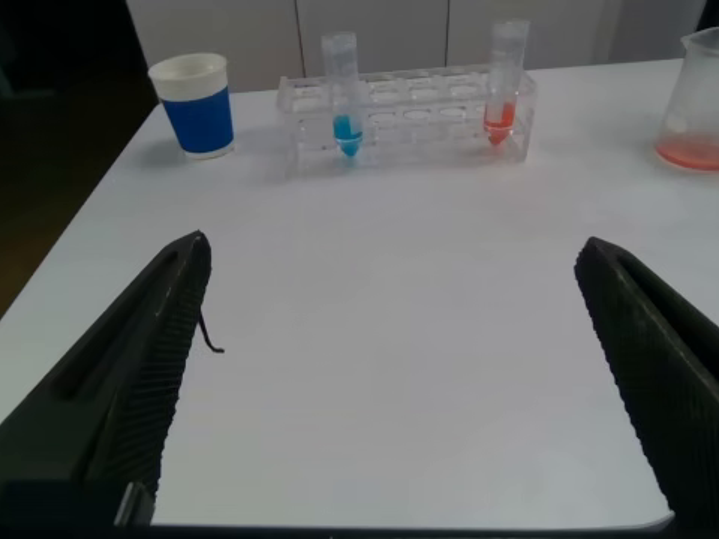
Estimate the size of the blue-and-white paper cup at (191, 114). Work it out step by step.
Actual span ≈ 10.7 cm
Endpoints: (186, 56), (196, 157)
Span in pixels = sqrt((196 - 186)^2 + (157 - 56)^2) = 101 px
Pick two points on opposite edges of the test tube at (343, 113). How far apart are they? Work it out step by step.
Actual span ≈ 11.1 cm
Endpoints: (338, 33), (347, 157)
Span in pixels = sqrt((347 - 338)^2 + (157 - 33)^2) = 124 px
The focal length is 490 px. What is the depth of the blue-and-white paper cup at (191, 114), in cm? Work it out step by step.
Distance = focal length * actual span / span in pixels = 490 * 10.7 / 101 = 51.9 cm
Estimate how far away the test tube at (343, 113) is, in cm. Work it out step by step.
Distance = focal length * actual span / span in pixels = 490 * 11.1 / 124 = 43.9 cm
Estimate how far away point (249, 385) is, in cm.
29.8
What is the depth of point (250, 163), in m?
0.509
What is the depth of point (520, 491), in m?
0.238
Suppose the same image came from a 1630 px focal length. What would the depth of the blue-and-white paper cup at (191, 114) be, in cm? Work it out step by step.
Distance = focal length * actual span / span in pixels = 1630 * 10.7 / 101 = 172.7 cm
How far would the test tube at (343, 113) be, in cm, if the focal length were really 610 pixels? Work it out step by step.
Distance = focal length * actual span / span in pixels = 610 * 11.1 / 124 = 54.6 cm
